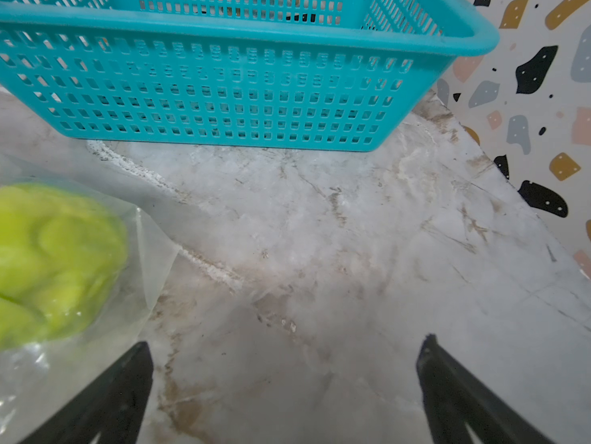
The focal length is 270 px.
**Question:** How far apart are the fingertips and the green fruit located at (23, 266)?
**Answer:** approx. 10.3 cm

